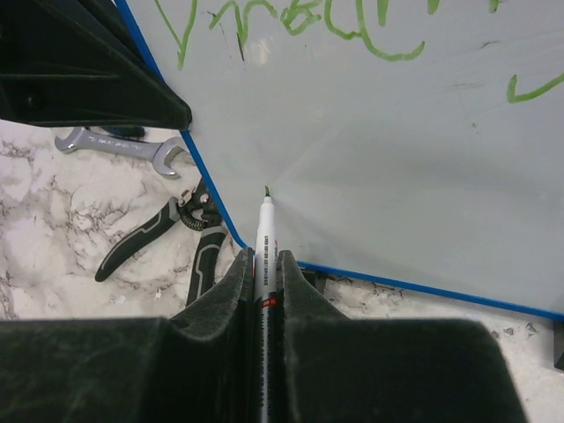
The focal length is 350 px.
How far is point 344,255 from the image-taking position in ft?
0.696

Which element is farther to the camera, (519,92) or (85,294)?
(85,294)

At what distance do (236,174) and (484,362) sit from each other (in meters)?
0.175

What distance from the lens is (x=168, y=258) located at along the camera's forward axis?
0.303 metres

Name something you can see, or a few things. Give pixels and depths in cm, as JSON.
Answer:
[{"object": "white marker", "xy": [265, 231], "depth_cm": 16.1}, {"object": "silver wrench", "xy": [124, 145], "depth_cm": 37.3}, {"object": "whiteboard", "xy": [397, 159], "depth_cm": 14.7}]

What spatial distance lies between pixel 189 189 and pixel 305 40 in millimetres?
220

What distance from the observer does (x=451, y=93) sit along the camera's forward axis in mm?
118

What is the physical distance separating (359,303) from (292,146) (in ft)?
0.398

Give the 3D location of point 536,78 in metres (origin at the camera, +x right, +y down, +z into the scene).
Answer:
(0.077, -0.041, 0.105)

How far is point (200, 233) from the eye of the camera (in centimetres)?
29.9

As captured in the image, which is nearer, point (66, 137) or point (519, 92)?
point (519, 92)

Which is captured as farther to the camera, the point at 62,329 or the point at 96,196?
the point at 96,196

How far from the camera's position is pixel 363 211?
17.9 centimetres

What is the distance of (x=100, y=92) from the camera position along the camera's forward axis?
16.2 centimetres

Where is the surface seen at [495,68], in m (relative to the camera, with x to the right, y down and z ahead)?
(0.066, -0.046, 0.107)

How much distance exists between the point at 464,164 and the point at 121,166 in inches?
13.53

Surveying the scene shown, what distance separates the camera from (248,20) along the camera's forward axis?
12.8cm

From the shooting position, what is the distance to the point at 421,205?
160 mm
